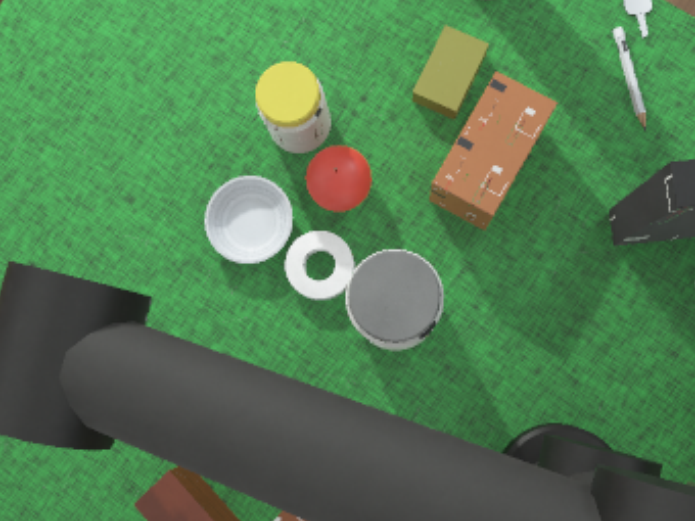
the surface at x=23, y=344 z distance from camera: 470 millimetres.
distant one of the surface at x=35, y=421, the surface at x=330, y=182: The surface at x=330, y=182.
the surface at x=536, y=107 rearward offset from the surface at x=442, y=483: 358 millimetres.
